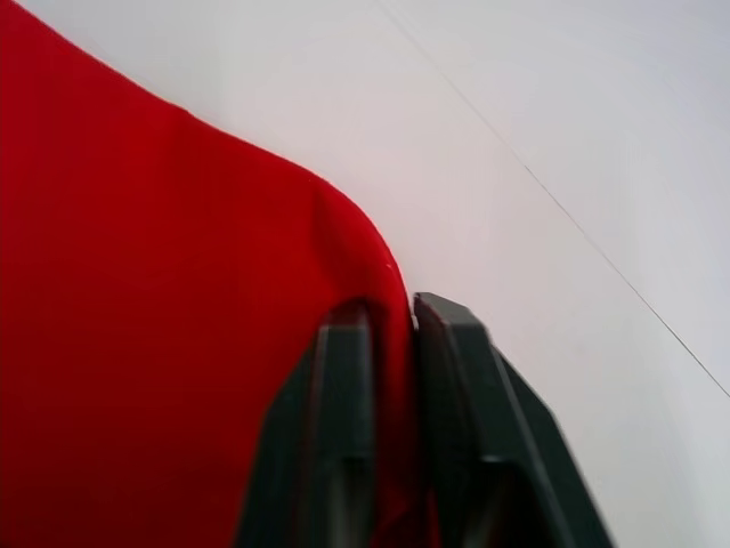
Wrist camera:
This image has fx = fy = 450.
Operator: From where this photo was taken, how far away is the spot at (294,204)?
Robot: 10.6 cm
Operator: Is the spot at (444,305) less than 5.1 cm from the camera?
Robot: no
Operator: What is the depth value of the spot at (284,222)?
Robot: 10.5 cm
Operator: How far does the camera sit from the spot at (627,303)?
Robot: 14.8 cm
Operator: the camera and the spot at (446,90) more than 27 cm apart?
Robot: no
